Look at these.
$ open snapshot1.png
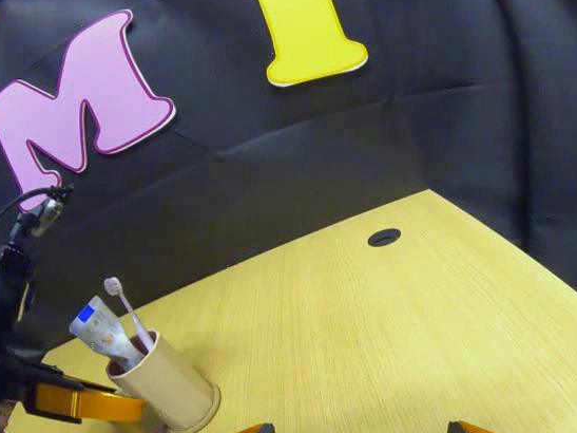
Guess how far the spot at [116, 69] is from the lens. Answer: Maybe 46.6 cm.
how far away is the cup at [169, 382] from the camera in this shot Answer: Somewhere near 28.5 cm.
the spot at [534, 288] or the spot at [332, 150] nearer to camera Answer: The spot at [534, 288] is closer to the camera.
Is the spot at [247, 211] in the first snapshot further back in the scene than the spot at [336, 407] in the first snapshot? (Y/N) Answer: Y
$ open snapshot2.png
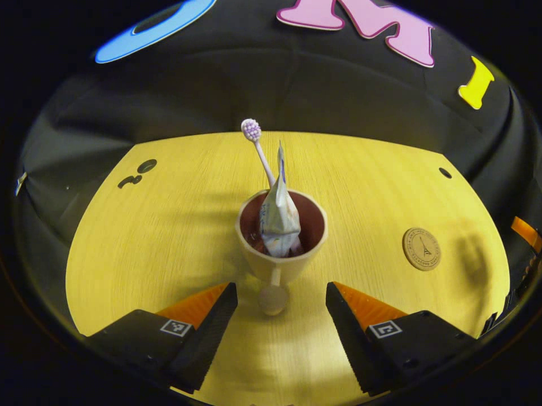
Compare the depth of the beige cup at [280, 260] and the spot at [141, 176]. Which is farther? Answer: Looks like the spot at [141, 176].
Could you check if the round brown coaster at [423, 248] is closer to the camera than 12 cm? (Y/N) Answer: N
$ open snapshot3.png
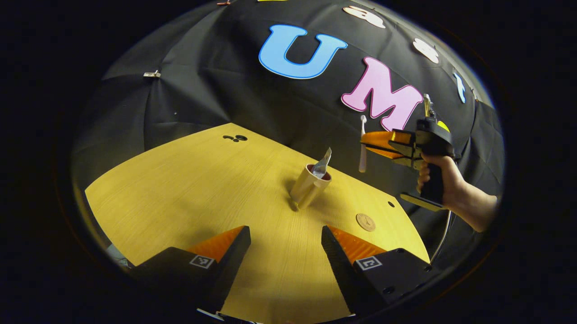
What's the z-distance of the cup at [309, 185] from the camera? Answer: 31.6 cm or so.
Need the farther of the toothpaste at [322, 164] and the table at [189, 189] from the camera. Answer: The toothpaste is further.
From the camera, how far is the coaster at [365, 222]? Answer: Depth: 38.5 cm.
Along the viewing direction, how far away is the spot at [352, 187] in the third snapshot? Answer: Looks like 59.1 cm.
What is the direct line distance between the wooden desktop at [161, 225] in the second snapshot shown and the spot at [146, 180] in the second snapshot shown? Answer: approx 14.3 cm
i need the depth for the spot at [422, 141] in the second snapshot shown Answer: Approximately 39.7 cm.
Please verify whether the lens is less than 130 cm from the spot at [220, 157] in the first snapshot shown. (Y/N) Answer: Y
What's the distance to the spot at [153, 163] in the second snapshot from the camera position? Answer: It's about 34.2 cm away.
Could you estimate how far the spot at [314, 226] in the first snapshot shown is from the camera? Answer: 63.8 cm from the camera.
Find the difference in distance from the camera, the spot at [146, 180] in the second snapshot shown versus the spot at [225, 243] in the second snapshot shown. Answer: Depth difference is 8.1 cm.
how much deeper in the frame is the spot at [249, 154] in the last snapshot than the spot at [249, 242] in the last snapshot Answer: The spot at [249, 154] in the last snapshot is 33.5 cm farther back.
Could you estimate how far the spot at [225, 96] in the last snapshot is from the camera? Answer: Somewhere near 55.2 cm.
